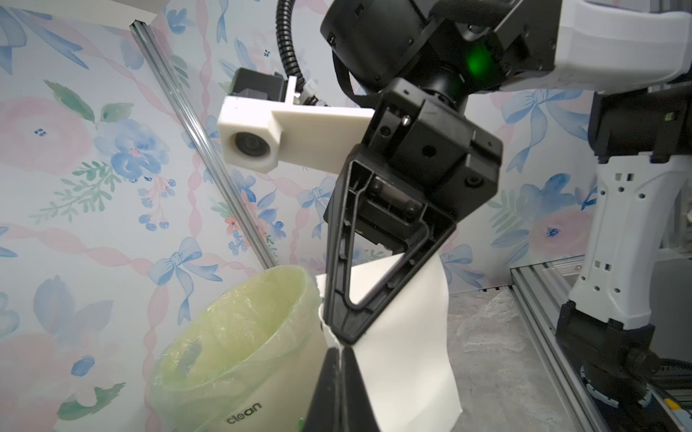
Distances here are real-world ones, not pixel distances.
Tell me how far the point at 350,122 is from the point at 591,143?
0.376 m

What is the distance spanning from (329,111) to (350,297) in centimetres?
9.2

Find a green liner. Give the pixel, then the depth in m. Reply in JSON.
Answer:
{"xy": [232, 329], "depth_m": 0.508}

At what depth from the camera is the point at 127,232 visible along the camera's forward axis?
544mm

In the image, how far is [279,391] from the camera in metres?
0.335

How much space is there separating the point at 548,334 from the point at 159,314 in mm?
836

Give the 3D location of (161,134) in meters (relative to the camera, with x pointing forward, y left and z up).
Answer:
(0.662, 0.491, 0.221)

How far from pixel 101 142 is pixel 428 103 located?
727 mm

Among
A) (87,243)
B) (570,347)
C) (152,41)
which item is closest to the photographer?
(570,347)

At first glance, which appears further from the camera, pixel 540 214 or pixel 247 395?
pixel 540 214

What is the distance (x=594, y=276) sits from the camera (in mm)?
319

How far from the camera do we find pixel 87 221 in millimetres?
489

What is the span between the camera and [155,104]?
667mm

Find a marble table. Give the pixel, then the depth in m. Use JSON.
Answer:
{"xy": [497, 355], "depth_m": 0.486}

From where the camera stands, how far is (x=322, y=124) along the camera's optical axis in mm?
136

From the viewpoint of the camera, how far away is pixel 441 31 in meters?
0.175

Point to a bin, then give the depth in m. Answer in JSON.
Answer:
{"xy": [276, 392], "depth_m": 0.334}

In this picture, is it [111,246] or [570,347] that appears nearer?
[570,347]

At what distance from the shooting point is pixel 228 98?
127 millimetres

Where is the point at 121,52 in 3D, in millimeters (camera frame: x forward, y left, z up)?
(621, 563, 405)

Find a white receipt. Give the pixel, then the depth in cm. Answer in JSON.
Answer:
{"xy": [407, 355], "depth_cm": 12.0}
